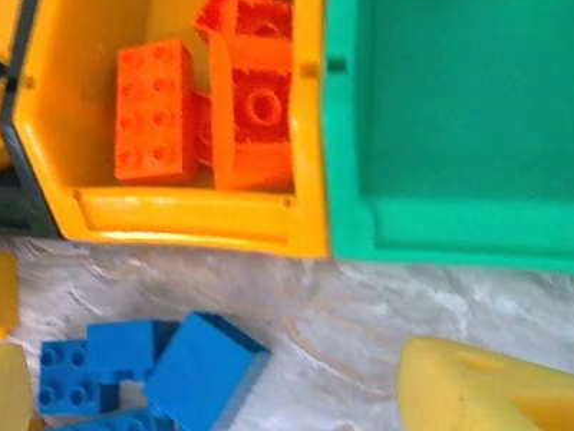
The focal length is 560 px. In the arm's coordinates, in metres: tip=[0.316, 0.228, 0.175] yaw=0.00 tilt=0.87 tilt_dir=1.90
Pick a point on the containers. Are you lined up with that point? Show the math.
Containers: at (177, 217)
Where the gripper would land if it went straight down: (349, 367)
Gap right in the image ≈ -0.057 m
Gap up in the image ≈ 0.059 m
Image right, in the arm's axes = (cos(yaw), sin(yaw)) = (cos(0.00), sin(0.00)) = (1.000, 0.000)
Image up, in the arm's axes = (-sin(yaw), cos(yaw)) = (0.000, 1.000)
Move = gap right * image right + gap up * image up = -0.057 * (1.000, 0.000) + 0.059 * (0.000, 1.000) = (-0.057, 0.059) m
Goal = tip + move = (0.316, 0.228) + (-0.057, 0.059) = (0.259, 0.287) m
Length of the move = sqrt((-0.057)^2 + 0.059^2) = 0.082 m
Lined up (within 0.02 m)? 0.082 >= 0.02, so no
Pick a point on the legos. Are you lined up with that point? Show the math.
Legos: at (152, 111)
Where the gripper would land if it went straight down: (349, 367)
Gap right in the image ≈ -0.068 m
Gap up in the image ≈ 0.109 m
Image right, in the arm's axes = (cos(yaw), sin(yaw)) = (cos(0.00), sin(0.00)) = (1.000, 0.000)
Image up, in the arm's axes = (-sin(yaw), cos(yaw)) = (0.000, 1.000)
Move = gap right * image right + gap up * image up = -0.068 * (1.000, 0.000) + 0.109 * (0.000, 1.000) = (-0.068, 0.109) m
Goal = tip + move = (0.316, 0.228) + (-0.068, 0.109) = (0.248, 0.337) m
Length of the move = sqrt((-0.068)^2 + 0.109^2) = 0.128 m
Lined up (within 0.02 m)? 0.128 >= 0.02, so no
